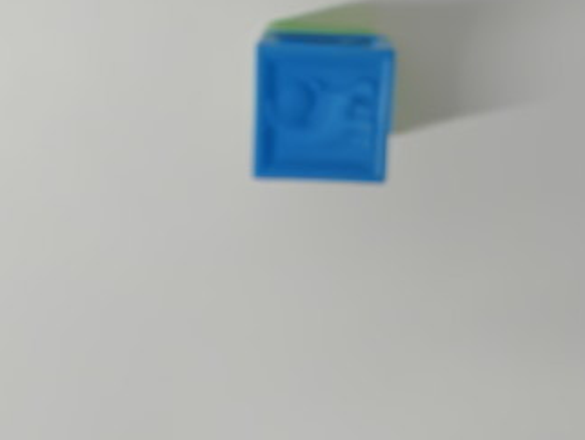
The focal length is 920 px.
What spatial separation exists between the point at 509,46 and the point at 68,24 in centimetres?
21.6

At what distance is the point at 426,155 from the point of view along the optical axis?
46.4cm

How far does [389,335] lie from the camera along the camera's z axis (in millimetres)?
492

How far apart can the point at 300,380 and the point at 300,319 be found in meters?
0.04

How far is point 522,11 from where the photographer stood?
444mm

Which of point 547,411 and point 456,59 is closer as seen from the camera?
point 456,59

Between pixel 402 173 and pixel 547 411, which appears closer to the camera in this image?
pixel 402 173

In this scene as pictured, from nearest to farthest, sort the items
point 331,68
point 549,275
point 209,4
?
point 331,68
point 209,4
point 549,275

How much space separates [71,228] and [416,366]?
197mm

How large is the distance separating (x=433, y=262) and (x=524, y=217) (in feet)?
0.17

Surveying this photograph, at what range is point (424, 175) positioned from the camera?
467 mm

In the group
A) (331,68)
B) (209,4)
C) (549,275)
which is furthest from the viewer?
(549,275)

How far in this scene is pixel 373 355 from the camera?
49.5cm

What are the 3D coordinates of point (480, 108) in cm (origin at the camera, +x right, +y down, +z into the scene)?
(9.4, -5.6, 45.7)

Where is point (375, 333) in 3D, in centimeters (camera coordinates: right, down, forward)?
(4.4, 6.1, 49.2)

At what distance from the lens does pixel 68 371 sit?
1.652 ft

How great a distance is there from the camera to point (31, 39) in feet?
1.50

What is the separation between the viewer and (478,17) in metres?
0.45

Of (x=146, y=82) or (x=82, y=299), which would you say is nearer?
(x=146, y=82)

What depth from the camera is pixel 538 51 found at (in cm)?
44.9

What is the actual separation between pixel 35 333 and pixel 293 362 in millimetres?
139

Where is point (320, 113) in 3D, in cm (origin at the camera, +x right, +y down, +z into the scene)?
(1.1, -4.2, 36.0)

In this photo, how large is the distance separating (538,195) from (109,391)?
252mm
